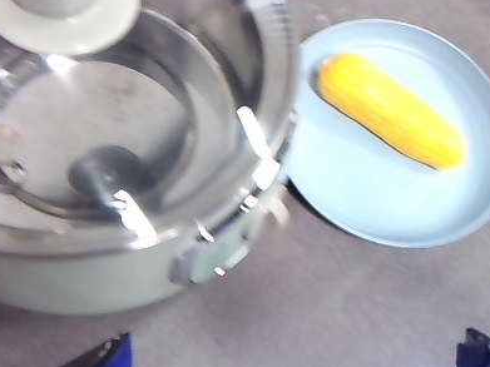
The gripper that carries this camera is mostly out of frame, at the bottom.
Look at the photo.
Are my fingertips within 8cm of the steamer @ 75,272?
no

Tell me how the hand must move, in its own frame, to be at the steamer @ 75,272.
left by 10.5cm, down by 4.0cm and forward by 13.3cm

